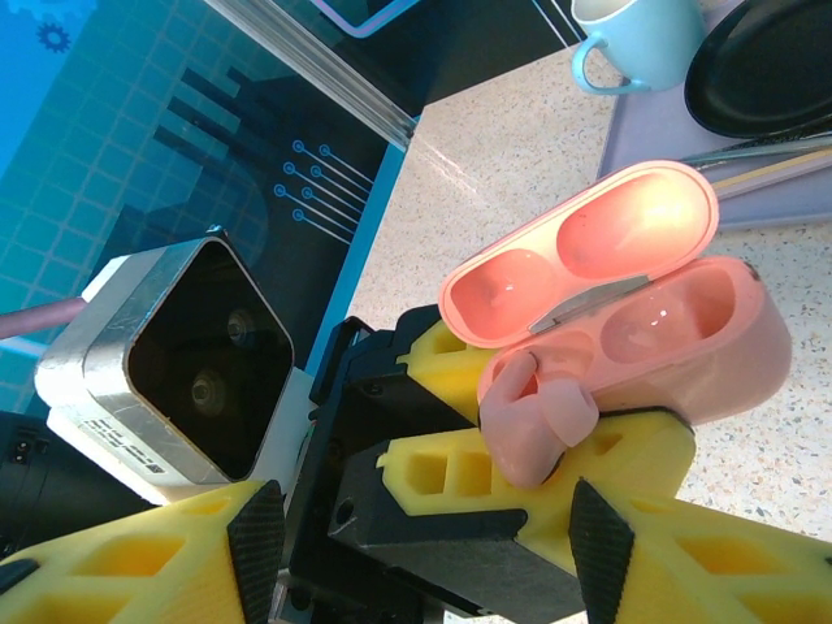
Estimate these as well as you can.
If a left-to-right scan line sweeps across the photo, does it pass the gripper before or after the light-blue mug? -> before
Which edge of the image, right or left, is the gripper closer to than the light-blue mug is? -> left
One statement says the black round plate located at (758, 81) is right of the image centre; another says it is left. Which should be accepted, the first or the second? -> the first
